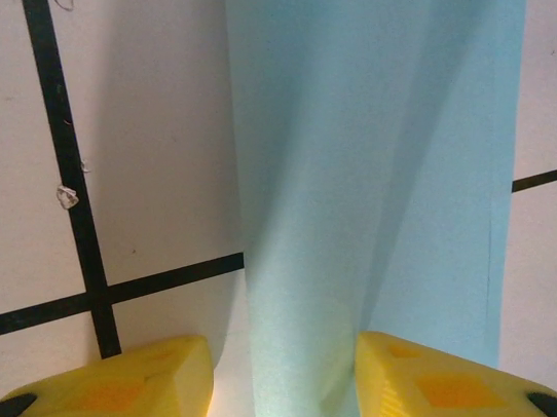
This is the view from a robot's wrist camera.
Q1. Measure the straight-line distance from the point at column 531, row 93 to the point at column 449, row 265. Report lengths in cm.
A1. 6.1

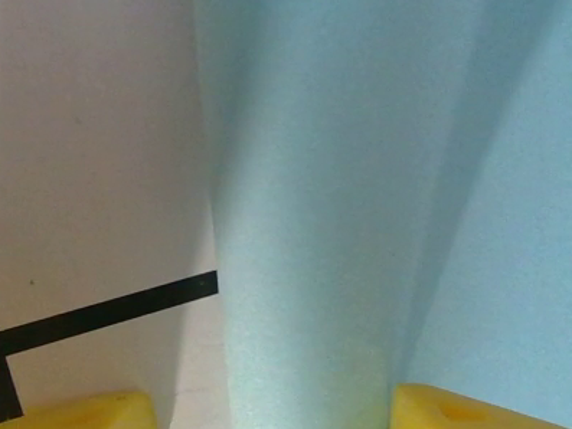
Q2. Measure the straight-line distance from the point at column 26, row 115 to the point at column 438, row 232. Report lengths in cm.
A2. 7.2

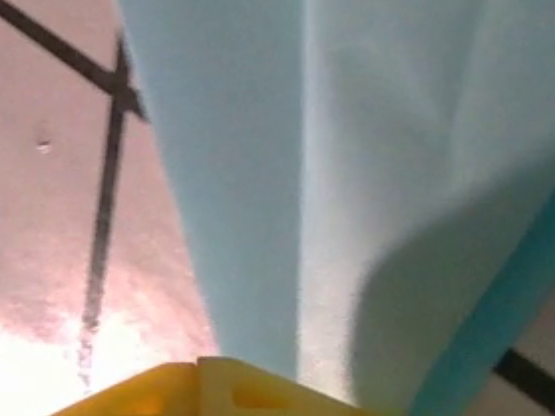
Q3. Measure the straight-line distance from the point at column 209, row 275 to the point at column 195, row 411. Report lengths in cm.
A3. 3.5

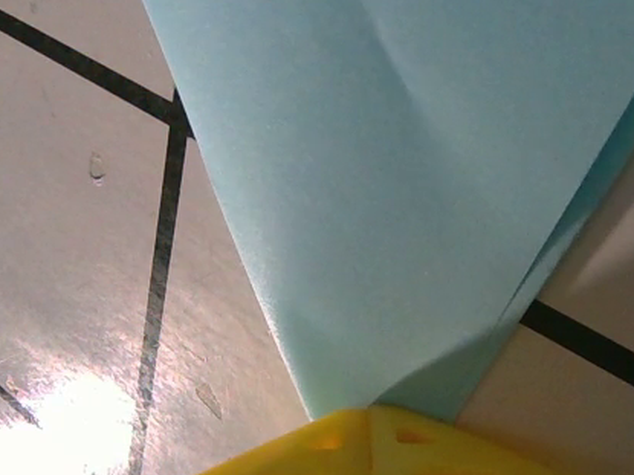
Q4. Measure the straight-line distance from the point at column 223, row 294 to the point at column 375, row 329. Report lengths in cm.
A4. 3.0

